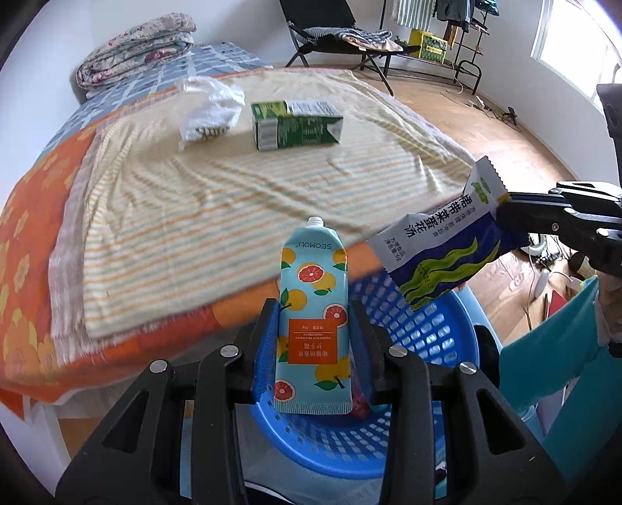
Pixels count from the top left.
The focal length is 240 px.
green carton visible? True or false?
true
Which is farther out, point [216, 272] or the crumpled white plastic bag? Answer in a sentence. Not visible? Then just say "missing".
Of the pair point [216, 272] and the crumpled white plastic bag, the one farther out is the crumpled white plastic bag.
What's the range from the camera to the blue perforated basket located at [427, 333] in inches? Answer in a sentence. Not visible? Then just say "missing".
From where the picture was taken, the blue perforated basket located at [427, 333] is about 11.4 inches away.
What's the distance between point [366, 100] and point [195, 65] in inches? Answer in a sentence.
The estimated distance from point [195, 65] to point [366, 100] is 31.7 inches.
